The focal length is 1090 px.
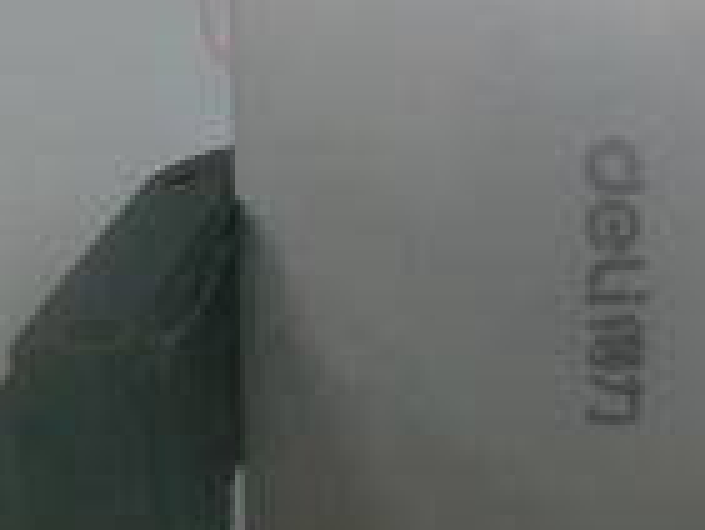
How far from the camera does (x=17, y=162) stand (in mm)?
217

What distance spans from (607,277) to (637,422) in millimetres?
11

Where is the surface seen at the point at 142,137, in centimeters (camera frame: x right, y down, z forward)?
(-3.9, -2.4, 20.9)

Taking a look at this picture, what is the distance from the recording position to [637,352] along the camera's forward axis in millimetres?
82

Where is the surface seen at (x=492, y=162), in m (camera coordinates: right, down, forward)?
(0.011, -0.008, 0.081)

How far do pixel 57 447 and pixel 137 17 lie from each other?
154mm

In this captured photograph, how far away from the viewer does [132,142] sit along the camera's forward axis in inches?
8.24

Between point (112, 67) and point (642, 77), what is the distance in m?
0.152

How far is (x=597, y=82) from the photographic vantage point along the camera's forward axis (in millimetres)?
79

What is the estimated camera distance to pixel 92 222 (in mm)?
210

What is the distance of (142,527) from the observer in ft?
0.245

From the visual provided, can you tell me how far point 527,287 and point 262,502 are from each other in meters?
0.027

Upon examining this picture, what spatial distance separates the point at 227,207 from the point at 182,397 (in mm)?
19

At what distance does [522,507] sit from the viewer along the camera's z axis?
8.5 centimetres

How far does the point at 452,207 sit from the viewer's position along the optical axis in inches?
3.24

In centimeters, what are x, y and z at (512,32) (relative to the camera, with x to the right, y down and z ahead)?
(1.2, -1.7, 8.0)

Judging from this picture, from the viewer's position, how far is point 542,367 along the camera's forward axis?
83 mm
